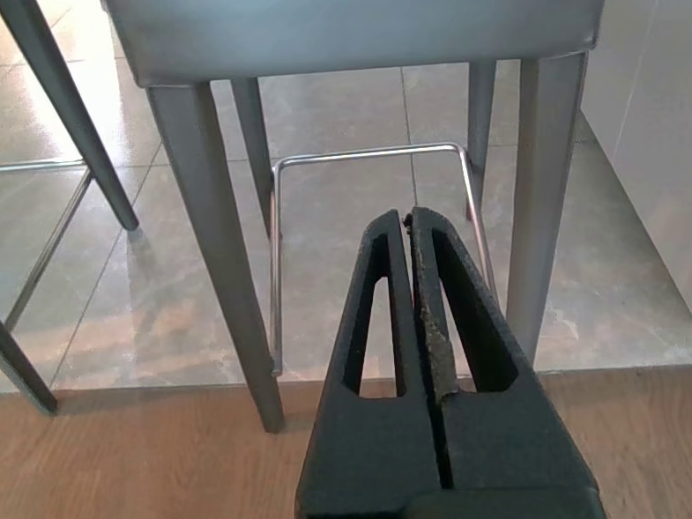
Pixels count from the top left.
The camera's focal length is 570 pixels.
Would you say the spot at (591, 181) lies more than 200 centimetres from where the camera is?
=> No
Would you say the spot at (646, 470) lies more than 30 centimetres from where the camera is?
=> Yes
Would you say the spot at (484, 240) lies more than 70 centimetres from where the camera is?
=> Yes
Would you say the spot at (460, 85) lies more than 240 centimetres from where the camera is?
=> No
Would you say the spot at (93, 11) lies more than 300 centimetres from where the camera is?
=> No
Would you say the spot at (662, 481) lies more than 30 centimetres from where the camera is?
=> Yes
